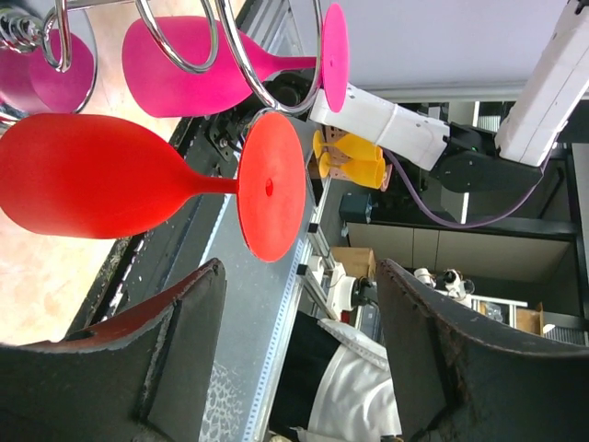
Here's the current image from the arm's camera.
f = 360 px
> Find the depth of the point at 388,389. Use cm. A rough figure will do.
100
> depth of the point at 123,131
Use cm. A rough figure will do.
21
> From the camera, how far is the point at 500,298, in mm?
3801
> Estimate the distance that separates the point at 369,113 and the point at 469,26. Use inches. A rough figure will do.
15
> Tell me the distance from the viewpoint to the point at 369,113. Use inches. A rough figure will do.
20
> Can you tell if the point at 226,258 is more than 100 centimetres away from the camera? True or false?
False
